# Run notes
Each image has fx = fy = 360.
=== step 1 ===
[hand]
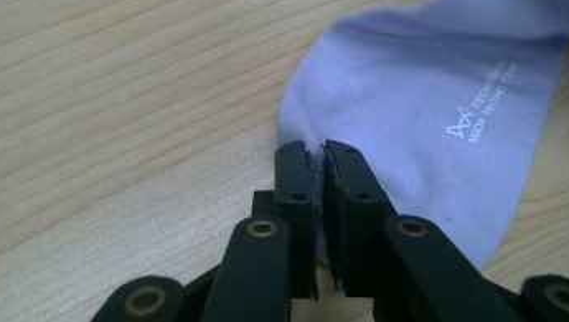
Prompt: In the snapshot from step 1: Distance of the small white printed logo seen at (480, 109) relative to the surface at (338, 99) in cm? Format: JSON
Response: {"result_cm": 4.6}

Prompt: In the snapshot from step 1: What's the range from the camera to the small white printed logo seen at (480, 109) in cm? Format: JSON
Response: {"result_cm": 11.4}

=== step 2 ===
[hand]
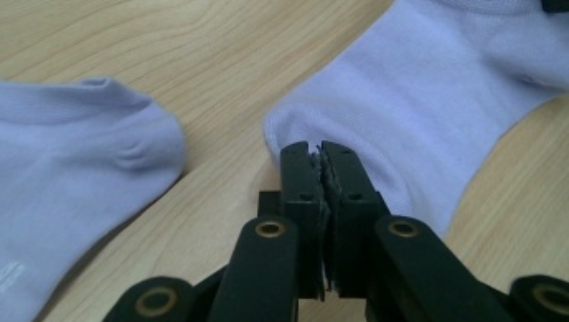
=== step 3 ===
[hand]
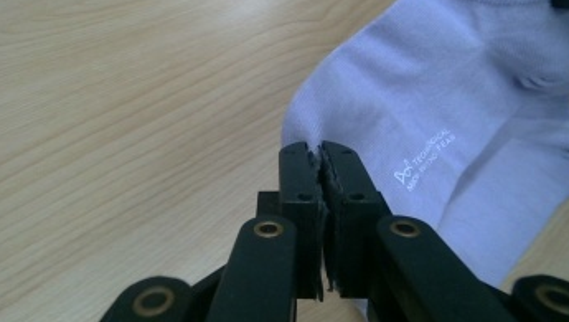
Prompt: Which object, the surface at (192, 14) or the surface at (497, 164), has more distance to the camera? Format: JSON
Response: {"result": "surface at (192, 14)"}

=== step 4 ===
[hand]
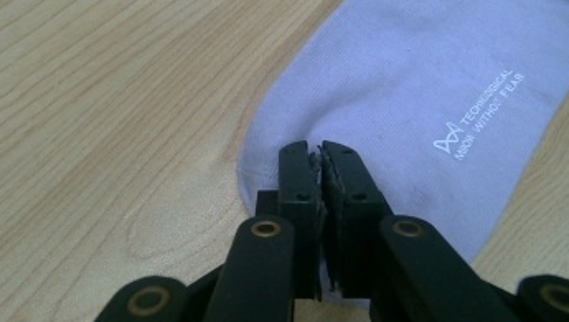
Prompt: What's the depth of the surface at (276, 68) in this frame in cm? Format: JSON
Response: {"result_cm": 13.5}

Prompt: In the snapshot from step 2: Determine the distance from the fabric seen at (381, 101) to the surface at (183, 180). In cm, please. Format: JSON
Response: {"result_cm": 9.2}

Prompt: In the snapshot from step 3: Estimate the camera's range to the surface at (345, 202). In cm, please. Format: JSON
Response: {"result_cm": 7.5}

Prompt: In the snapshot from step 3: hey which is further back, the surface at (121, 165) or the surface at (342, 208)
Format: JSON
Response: {"result": "surface at (121, 165)"}

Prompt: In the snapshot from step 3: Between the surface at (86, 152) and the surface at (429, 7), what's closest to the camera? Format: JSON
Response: {"result": "surface at (429, 7)"}

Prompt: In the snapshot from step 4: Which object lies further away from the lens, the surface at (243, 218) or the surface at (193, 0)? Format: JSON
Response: {"result": "surface at (193, 0)"}

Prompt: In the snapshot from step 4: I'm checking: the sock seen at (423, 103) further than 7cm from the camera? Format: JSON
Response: {"result": true}

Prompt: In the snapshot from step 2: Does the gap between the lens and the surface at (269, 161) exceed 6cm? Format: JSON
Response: {"result": true}

